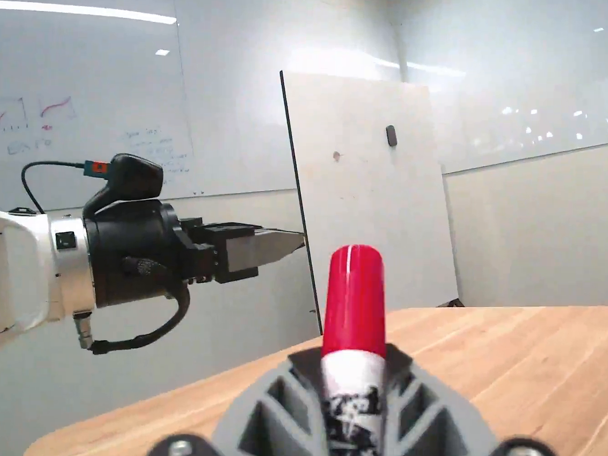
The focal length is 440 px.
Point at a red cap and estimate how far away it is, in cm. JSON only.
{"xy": [355, 315], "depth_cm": 12.9}
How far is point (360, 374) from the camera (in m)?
0.12
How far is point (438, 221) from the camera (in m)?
3.01
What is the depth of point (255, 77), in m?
2.42
